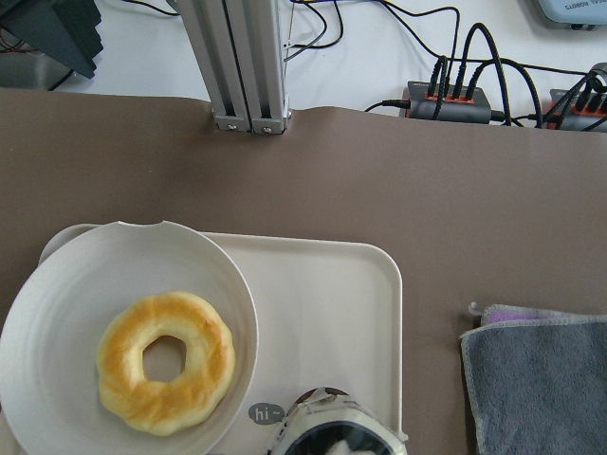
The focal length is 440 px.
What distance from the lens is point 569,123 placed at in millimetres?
495

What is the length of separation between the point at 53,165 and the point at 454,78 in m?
0.45

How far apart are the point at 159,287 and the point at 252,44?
0.21 m

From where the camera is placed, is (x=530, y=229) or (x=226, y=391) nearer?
(x=226, y=391)

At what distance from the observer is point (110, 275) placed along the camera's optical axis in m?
0.37

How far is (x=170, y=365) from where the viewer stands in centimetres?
34.9

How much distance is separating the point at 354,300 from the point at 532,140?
0.754ft

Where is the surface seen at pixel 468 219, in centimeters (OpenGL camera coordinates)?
(14.6, 0.6, -39.2)

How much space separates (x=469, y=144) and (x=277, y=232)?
0.20 m

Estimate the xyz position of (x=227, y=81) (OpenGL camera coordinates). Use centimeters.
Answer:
(-6.2, 11.6, -34.9)

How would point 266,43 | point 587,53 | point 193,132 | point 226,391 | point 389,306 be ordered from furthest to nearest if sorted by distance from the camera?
1. point 587,53
2. point 193,132
3. point 389,306
4. point 226,391
5. point 266,43

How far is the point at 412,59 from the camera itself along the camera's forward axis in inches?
22.36

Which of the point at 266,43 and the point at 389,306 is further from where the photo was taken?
the point at 389,306

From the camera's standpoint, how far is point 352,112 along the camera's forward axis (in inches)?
16.70

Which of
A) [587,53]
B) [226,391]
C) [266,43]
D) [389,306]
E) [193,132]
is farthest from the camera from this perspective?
[587,53]

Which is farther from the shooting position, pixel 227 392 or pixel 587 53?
pixel 587 53

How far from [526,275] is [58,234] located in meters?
0.41

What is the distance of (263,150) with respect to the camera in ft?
1.36

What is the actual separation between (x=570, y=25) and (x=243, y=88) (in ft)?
1.57

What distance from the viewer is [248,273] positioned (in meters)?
0.38

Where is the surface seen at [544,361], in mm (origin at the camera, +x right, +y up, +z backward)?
(191, -108, -348)

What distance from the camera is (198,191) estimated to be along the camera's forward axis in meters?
0.40

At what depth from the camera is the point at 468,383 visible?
1.137 feet
